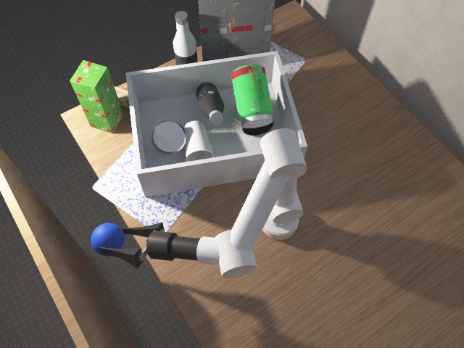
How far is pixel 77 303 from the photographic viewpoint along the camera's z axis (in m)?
1.056

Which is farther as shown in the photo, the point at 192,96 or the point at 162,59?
the point at 162,59

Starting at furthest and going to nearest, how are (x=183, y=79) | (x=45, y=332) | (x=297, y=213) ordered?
(x=45, y=332)
(x=183, y=79)
(x=297, y=213)

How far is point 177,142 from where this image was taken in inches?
46.95

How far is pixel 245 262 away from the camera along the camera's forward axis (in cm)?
89.2

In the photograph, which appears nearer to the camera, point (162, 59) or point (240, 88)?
point (240, 88)

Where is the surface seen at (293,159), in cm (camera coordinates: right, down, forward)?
(10.7, -2.6, 83.6)

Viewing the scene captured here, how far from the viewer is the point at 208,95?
3.905 ft

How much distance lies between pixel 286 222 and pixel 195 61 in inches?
20.43

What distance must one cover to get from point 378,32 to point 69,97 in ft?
5.230

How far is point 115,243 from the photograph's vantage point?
3.314 ft

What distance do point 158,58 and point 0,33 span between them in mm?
873

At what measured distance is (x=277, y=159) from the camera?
84.2 centimetres

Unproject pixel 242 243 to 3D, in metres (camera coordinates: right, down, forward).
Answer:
(0.020, 0.129, 0.898)

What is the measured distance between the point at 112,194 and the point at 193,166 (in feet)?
0.784

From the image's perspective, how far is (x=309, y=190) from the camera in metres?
1.212

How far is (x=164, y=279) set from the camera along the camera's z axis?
1.104 meters
